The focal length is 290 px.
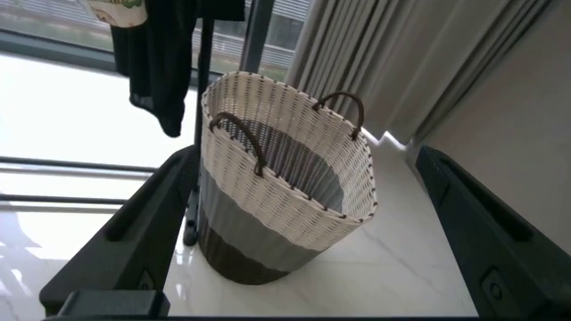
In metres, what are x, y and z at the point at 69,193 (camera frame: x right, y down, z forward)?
(-0.635, 0.096, 0.835)

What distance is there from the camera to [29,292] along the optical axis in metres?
0.651

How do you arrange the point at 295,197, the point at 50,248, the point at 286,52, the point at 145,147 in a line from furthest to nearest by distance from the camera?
the point at 286,52 → the point at 145,147 → the point at 50,248 → the point at 295,197

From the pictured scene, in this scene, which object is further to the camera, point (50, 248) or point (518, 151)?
point (518, 151)

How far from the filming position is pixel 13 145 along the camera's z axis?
85.0 cm

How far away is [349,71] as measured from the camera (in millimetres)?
1263

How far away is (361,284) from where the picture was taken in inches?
35.94

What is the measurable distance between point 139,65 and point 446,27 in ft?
4.039

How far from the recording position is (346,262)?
0.958 metres

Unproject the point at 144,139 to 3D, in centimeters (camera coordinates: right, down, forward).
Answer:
(-50.1, -7.5, 102.7)

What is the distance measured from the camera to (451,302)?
959 mm

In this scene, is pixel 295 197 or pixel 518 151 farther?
pixel 518 151

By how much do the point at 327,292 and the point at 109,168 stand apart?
802 mm

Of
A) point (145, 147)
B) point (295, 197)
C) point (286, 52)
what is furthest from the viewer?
point (286, 52)

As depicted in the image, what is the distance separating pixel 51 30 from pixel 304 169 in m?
1.260

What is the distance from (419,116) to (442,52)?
13.19 inches

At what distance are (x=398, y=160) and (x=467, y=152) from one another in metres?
0.312

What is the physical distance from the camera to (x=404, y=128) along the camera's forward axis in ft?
5.157

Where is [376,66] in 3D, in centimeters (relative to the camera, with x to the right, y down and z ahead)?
(41.3, -42.0, 127.6)

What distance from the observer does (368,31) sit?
3.812 ft

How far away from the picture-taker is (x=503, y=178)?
44.70 inches

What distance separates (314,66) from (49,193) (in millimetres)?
1032

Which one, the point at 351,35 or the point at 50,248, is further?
the point at 351,35
